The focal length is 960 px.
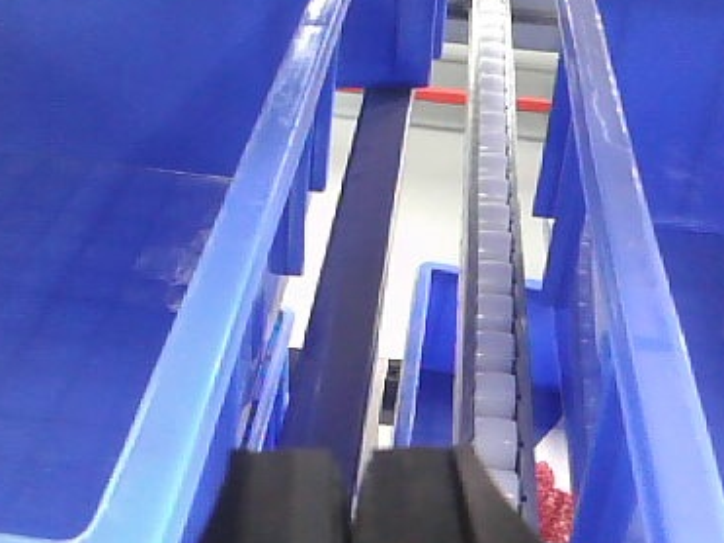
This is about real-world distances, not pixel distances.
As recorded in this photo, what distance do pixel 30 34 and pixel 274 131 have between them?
0.313m

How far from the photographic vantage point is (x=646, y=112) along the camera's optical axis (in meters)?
0.619

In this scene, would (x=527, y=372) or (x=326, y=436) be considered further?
(x=527, y=372)

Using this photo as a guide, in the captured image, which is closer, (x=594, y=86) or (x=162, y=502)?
(x=162, y=502)

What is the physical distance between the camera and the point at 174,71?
2.077 feet

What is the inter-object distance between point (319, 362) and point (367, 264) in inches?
3.75

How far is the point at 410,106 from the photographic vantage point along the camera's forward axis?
0.751 metres

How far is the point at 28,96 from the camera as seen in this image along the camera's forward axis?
655mm

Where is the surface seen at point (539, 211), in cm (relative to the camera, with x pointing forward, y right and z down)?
(64.7, 11.9, -4.0)

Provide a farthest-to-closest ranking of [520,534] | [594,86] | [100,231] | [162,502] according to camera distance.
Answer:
1. [100,231]
2. [594,86]
3. [162,502]
4. [520,534]

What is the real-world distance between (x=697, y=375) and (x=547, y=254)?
12.1cm

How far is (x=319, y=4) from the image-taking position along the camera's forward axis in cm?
50.5

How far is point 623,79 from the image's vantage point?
61.0cm

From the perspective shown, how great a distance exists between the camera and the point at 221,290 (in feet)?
0.999

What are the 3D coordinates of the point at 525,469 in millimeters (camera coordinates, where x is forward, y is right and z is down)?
(495, 83, 101)

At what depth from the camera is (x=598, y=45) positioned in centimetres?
49.0

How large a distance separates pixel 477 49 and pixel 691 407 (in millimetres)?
702

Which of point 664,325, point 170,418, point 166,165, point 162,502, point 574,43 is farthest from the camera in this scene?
point 166,165

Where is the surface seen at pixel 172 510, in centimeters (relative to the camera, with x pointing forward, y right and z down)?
(23.6, -4.6, 5.8)

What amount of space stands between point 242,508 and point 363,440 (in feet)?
1.238

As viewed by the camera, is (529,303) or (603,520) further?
(529,303)

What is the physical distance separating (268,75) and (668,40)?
251 millimetres

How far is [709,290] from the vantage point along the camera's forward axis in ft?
2.016
